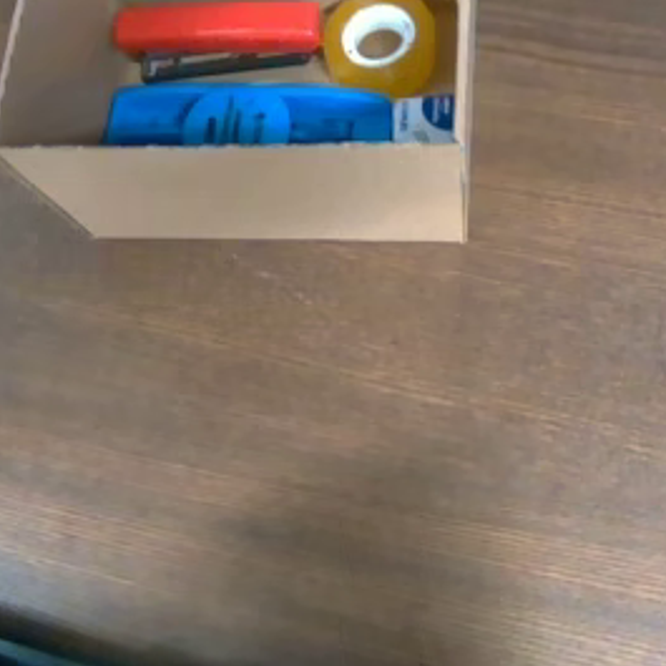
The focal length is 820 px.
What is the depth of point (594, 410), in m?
0.36
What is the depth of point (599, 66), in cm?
40.5
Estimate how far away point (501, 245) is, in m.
0.39
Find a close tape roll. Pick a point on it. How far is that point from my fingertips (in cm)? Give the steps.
Where the fingertips would meet: at (330, 610), depth ≈ 9.5 cm
Close tape roll: at (385, 11), depth ≈ 41.1 cm
Forward = object depth - fingertip depth = 41.1 - 9.5 = 31.6 cm
Right of the fingertips ≈ 2.7 cm
Down from the fingertips ≈ -18.6 cm
Straight-line distance = √(forward² + right² + down²) = √(31.6² + 2.7² + (-18.6)²) = 36.8 cm
